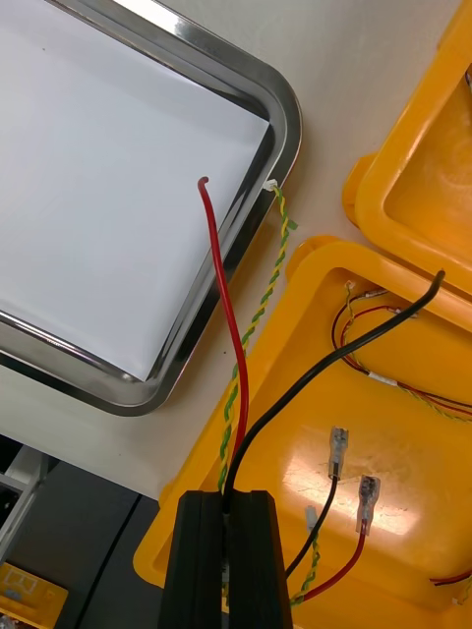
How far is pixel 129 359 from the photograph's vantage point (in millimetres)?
312

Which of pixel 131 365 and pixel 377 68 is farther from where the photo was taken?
pixel 131 365

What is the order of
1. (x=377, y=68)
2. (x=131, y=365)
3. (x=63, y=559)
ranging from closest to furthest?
(x=377, y=68)
(x=131, y=365)
(x=63, y=559)

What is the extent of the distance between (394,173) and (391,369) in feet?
0.538

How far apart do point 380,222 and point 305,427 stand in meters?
0.189

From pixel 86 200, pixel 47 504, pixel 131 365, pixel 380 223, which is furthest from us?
pixel 47 504

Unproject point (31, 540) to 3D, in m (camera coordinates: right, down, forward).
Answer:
(-0.725, 0.839, 1.422)

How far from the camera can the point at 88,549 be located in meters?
1.424

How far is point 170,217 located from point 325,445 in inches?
8.95

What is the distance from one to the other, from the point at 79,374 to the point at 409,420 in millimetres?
269

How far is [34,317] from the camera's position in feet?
1.000

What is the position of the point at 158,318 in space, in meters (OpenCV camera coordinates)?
(-0.053, 0.004, 0.298)

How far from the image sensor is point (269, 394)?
1.043 feet

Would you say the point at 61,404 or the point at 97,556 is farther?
the point at 97,556

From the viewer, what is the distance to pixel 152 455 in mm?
352

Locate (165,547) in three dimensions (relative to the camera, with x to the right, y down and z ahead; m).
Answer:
(-0.048, 0.183, 0.302)

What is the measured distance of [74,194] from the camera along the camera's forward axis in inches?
10.61

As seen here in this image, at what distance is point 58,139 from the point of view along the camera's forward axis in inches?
10.14

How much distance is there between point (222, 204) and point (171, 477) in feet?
0.819

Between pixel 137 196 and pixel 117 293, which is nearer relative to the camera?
pixel 137 196

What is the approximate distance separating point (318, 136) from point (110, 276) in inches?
6.89

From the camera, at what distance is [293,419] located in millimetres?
325

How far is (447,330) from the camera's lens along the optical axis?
291mm
